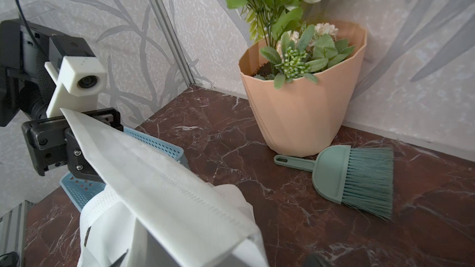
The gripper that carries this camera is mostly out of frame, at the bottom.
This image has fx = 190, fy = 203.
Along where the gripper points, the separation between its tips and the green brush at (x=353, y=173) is 22 cm.
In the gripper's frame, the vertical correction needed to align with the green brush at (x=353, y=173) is 9 cm down.
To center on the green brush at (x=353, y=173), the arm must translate right.
